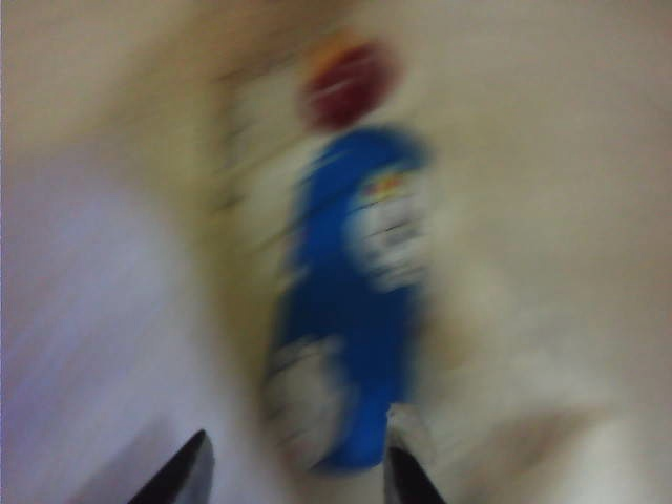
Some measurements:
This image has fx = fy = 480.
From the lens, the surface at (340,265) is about 250 mm away.
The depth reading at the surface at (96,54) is 333 mm.
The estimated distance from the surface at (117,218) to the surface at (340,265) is 141 mm.
